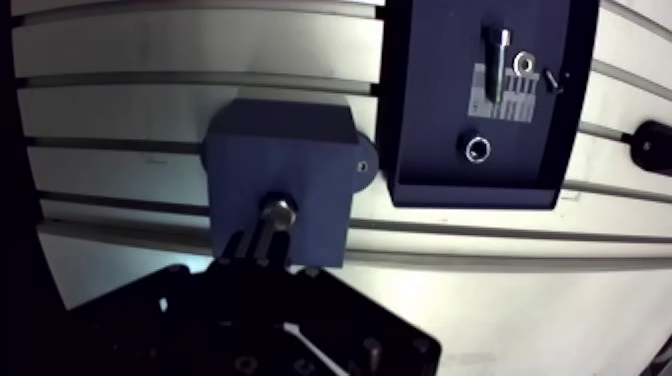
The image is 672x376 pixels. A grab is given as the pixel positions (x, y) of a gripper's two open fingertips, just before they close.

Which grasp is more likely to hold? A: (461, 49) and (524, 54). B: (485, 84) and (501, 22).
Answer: A

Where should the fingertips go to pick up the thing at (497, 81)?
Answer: [[459, 56], [526, 62]]

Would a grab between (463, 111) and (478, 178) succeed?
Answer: No

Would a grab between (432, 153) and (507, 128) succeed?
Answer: Yes

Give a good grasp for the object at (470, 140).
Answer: [[450, 155], [493, 144]]

